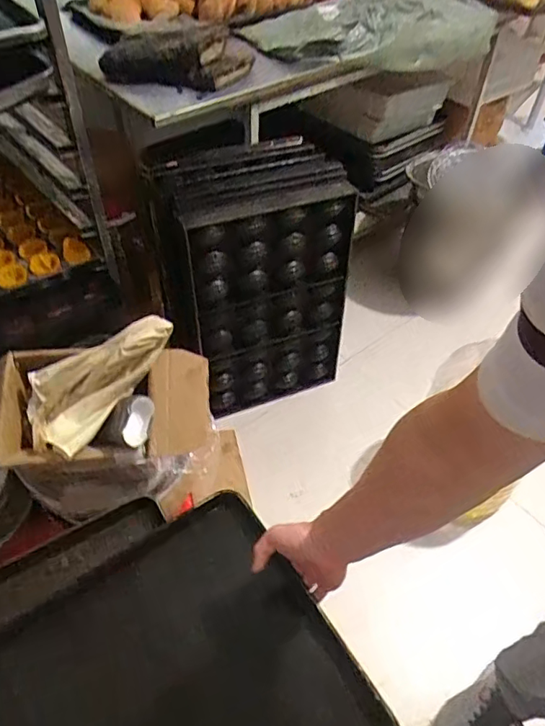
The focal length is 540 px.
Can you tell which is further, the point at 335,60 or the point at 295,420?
the point at 295,420

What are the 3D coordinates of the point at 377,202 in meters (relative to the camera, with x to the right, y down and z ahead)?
(0.368, -0.562, 1.884)

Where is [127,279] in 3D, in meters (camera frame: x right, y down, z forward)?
(-0.375, -0.217, 1.388)

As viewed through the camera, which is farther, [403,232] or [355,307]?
[403,232]

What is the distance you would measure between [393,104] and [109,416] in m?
1.437

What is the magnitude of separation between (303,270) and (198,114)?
16.38 inches

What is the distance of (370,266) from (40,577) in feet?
4.651

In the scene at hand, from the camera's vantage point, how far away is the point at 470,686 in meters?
1.089

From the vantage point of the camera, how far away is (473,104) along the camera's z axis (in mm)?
1882

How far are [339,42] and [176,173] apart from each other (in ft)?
1.841

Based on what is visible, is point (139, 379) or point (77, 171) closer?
point (139, 379)

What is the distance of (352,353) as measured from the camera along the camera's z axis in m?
1.633

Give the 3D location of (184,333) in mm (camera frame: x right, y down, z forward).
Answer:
(-262, -89, 1605)

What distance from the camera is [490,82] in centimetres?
187.2

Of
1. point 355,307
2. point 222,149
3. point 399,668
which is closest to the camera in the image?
point 399,668

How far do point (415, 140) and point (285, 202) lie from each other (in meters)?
0.999

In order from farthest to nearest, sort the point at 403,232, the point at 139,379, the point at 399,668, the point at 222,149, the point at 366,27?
the point at 403,232, the point at 366,27, the point at 222,149, the point at 399,668, the point at 139,379

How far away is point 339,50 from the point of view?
53.13 inches

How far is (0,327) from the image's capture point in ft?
3.962

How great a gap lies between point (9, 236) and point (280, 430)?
87.5 centimetres

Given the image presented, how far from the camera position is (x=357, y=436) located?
171.2 centimetres

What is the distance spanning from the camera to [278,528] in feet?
2.184

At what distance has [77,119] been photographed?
1.266 m
